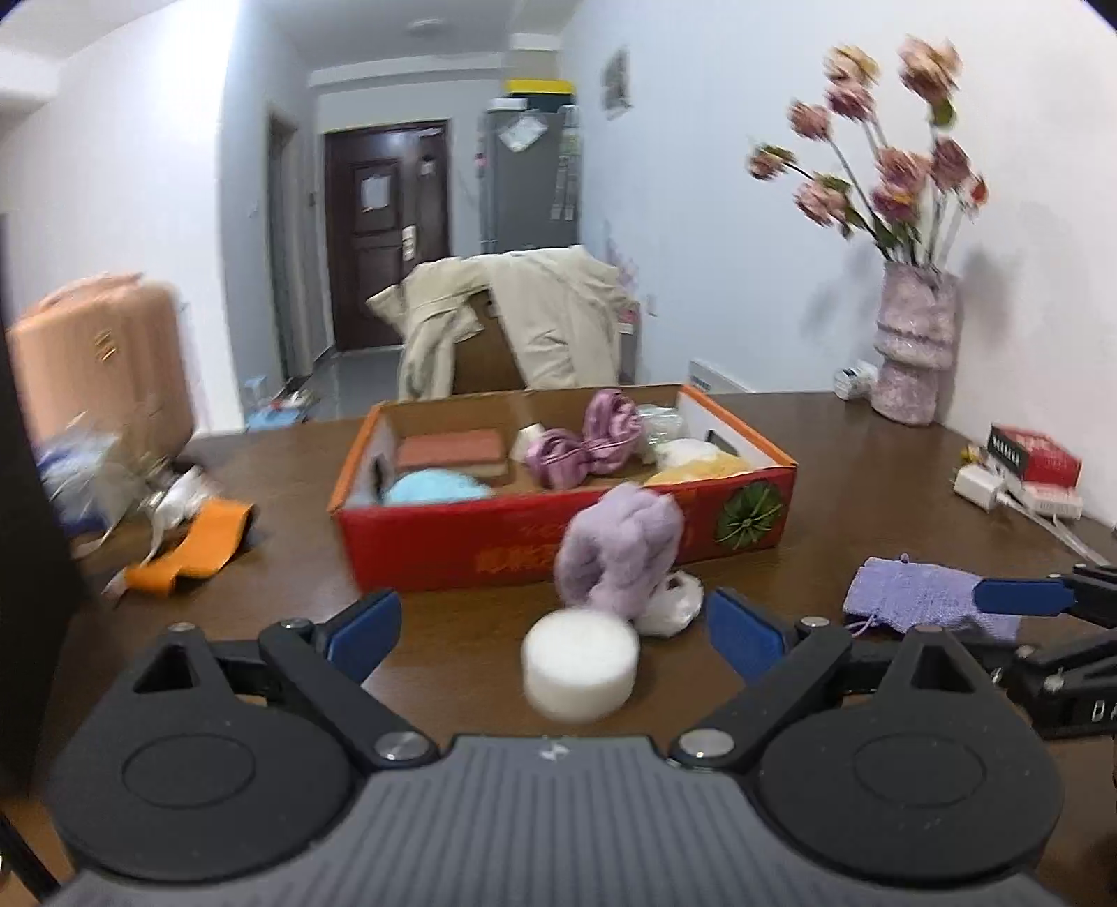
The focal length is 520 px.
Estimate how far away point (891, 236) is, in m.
0.602
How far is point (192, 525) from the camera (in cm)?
41.4
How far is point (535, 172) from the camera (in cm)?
274.5
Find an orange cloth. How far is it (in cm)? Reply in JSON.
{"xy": [196, 545], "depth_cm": 37.4}
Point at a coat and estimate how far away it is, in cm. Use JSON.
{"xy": [547, 314], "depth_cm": 117.8}
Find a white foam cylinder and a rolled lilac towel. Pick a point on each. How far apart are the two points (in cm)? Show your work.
White foam cylinder: pixel (580, 663), depth: about 25.3 cm
Rolled lilac towel: pixel (622, 552), depth: about 26.7 cm
Gap across the image: about 6.0 cm
Depth gap = 26.7 - 25.3 = 1.4 cm
Straight-line distance = sqrt(gap across the image^2 + depth gap^2) = sqrt(6.0^2 + 1.4^2) = 6.2 cm
